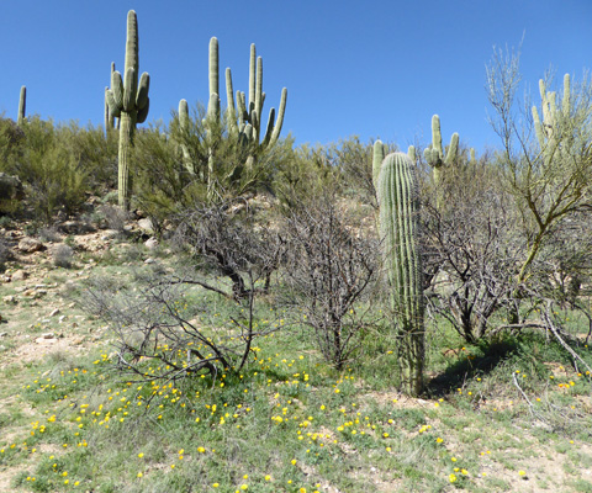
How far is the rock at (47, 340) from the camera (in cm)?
602.0
